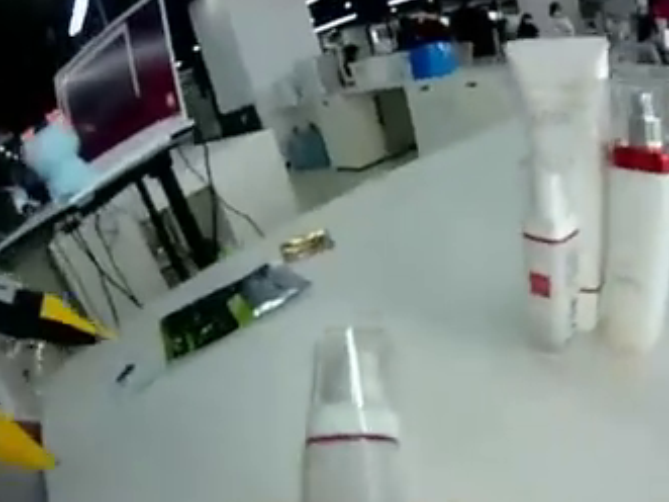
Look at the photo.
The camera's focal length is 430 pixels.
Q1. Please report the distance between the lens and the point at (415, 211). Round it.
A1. 21 inches.

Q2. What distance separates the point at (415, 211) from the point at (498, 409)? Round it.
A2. 13 inches.

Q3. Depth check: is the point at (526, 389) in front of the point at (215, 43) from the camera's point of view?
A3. Yes.

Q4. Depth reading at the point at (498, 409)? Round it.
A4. 8 inches.

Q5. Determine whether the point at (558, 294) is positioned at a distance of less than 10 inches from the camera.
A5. Yes.

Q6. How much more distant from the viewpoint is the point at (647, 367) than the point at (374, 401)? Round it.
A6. 3 inches.

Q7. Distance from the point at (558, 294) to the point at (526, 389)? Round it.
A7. 2 inches.

